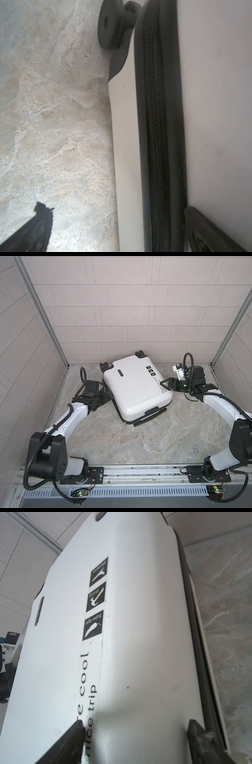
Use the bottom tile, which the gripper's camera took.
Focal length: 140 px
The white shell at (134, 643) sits 5 centimeters from the gripper's fingertips.
